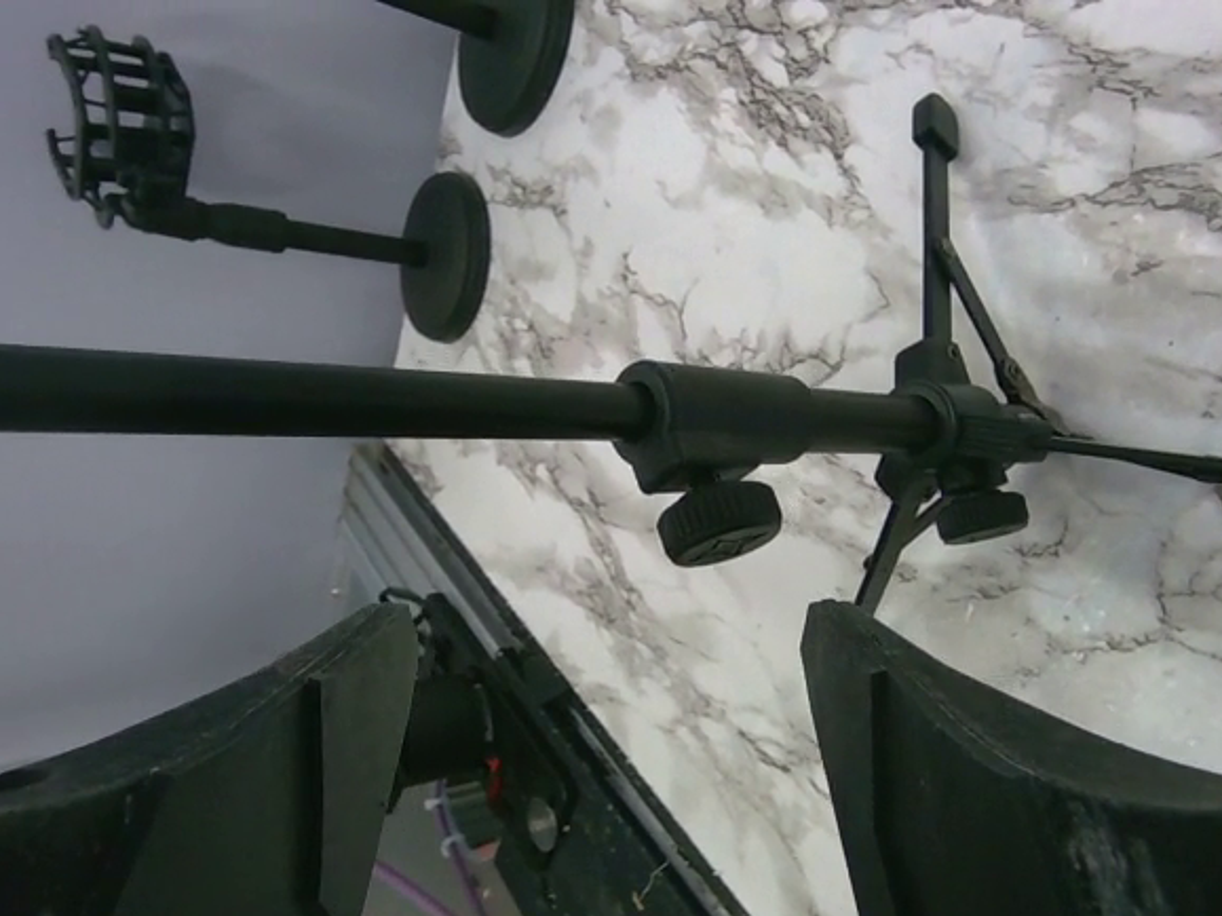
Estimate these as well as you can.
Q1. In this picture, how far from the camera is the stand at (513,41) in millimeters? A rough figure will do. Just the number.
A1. 450

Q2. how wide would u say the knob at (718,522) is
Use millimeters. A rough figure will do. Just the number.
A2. 24

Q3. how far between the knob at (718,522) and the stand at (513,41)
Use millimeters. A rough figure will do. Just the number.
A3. 400

